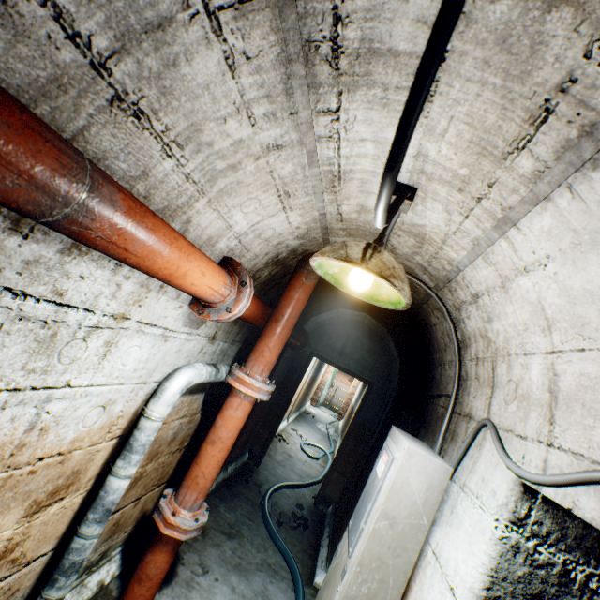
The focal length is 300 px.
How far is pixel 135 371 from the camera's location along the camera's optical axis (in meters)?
1.58

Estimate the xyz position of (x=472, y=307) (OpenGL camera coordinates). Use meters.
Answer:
(0.98, -0.05, -1.71)

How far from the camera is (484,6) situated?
70 cm

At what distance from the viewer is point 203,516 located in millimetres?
2199

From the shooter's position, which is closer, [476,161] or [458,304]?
[476,161]

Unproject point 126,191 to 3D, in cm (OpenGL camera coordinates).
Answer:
(-53, 33, -91)

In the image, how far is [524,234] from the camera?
1.10 meters

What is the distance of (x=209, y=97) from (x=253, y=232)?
87 cm

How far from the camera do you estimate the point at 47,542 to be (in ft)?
5.02

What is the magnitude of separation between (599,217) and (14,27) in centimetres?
147

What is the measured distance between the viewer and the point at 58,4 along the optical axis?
2.10 feet

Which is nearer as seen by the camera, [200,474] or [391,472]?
[391,472]

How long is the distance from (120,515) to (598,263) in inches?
116

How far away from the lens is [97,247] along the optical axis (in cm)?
92

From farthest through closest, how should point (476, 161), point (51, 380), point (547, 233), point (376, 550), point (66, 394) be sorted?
1. point (376, 550)
2. point (66, 394)
3. point (51, 380)
4. point (476, 161)
5. point (547, 233)

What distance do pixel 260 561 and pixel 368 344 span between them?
3390 mm

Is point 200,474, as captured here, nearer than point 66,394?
No

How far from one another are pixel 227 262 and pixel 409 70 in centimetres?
122

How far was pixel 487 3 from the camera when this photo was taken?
2.27 ft

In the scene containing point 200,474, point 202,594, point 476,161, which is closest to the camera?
point 476,161

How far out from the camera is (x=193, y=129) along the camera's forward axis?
1055 millimetres

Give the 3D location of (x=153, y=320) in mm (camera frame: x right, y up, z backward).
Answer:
(-747, -103, -1527)

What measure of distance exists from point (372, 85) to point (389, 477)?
179cm
